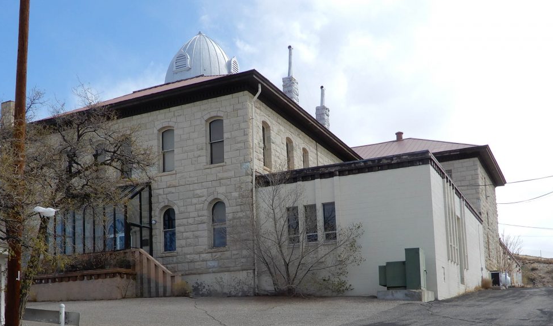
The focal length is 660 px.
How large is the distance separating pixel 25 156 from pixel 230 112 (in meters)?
10.0

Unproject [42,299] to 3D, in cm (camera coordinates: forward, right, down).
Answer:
(2379, -847, 493)

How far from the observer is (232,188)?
79.9ft

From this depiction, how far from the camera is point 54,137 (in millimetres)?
27054

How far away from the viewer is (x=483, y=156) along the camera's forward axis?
38.7m

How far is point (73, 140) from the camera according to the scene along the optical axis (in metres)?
18.5

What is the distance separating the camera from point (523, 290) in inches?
1020

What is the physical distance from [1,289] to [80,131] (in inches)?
320

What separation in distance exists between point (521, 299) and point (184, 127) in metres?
13.7

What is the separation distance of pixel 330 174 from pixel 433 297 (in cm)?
554

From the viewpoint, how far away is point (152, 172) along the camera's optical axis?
2613 cm

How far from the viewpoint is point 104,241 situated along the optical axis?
24.4m

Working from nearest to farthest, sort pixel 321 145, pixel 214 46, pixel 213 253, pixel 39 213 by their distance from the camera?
pixel 39 213 < pixel 213 253 < pixel 321 145 < pixel 214 46

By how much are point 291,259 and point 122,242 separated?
747cm

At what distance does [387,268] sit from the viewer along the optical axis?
800 inches

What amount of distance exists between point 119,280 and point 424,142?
25581mm

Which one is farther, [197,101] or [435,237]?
[197,101]

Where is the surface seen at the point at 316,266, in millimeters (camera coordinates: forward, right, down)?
(22657, 1366, 3577)

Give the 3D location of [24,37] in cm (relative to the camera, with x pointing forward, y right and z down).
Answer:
(1404, -538, -267)

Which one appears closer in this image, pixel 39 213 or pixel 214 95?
pixel 39 213

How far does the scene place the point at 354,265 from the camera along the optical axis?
22.2 meters

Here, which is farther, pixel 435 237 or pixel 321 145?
pixel 321 145

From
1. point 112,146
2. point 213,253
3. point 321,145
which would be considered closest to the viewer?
point 112,146
